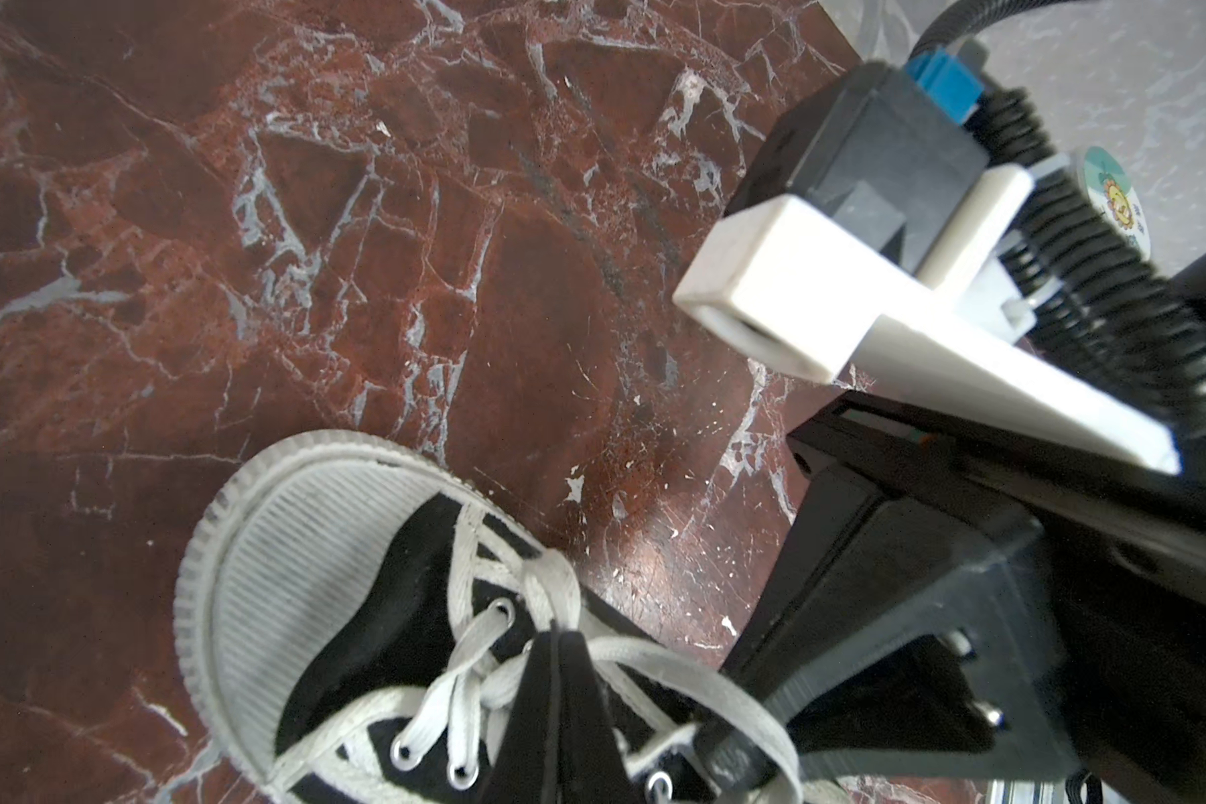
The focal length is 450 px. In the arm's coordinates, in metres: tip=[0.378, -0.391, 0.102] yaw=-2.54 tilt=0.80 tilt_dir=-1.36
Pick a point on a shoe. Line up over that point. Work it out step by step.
Shoe: at (368, 595)
Going straight down, the gripper lands at: (503, 624)
Error right in the image ≈ -0.037 m
Error up in the image ≈ 0.008 m
Image right, in the arm's axes = (cos(yaw), sin(yaw)) = (cos(-2.54), sin(-2.54)) = (-0.824, -0.566)
Image up, in the arm's axes = (-sin(yaw), cos(yaw)) = (0.566, -0.824)
Move = error right × image right + error up × image up = -0.037 × (-0.824, -0.566) + 0.008 × (0.566, -0.824) = (0.035, 0.014) m
Goal = tip + move = (0.378, -0.391) + (0.035, 0.014) = (0.413, -0.377) m
Distance to move = √(0.035² + 0.014²) = 0.038 m
Lined up before moving (within 0.02 m)? 0.038 ≥ 0.02, so no
